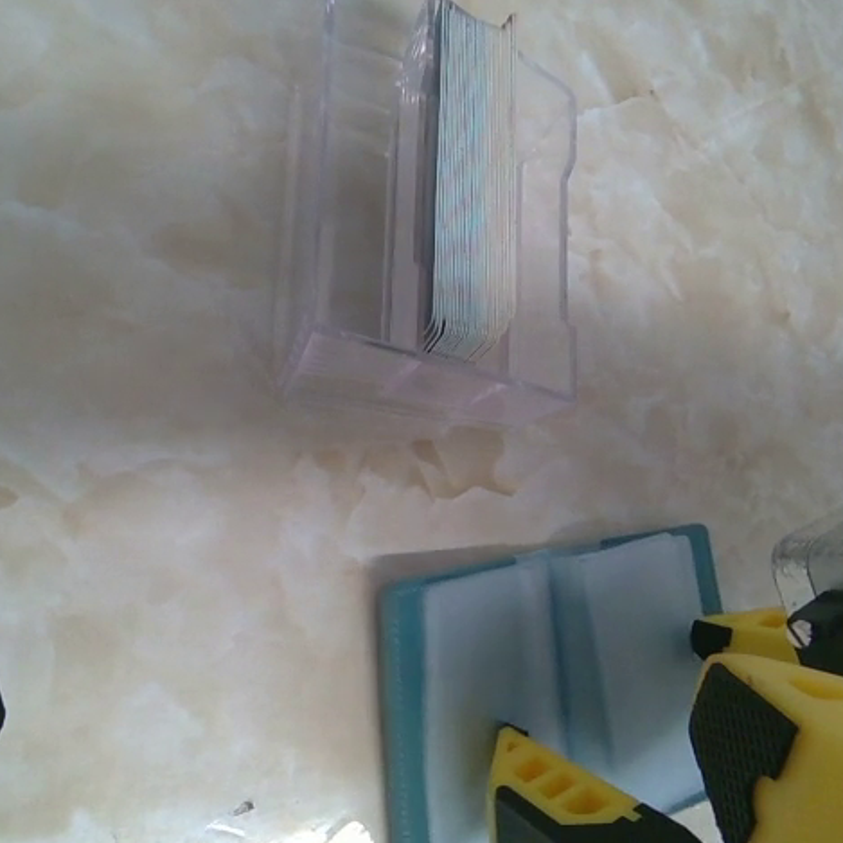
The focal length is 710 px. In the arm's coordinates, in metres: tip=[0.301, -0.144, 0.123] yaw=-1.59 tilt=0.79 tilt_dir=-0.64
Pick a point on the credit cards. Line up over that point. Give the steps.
Credit cards: pixel (466, 187)
Spot straight below the gripper: (132, 611)
Error right in the picture ≈ 0.057 m
Error up in the picture ≈ 0.103 m
Picture right, in the arm's axes = (cos(yaw), sin(yaw)) = (cos(-1.59), sin(-1.59)) = (-0.019, -1.000)
Picture up, in the arm's axes = (-sin(yaw), cos(yaw)) = (1.000, -0.019)
Move = error right * picture right + error up * picture up = 0.057 * (-0.019, -1.000) + 0.103 * (1.000, -0.019) = (0.102, -0.059) m
Goal = tip + move = (0.301, -0.144) + (0.102, -0.059) = (0.403, -0.203) m
Length of the move = sqrt(0.102^2 + (-0.059)^2) = 0.118 m
Lined up before moving (within 0.02 m)? 0.118 >= 0.02, so no
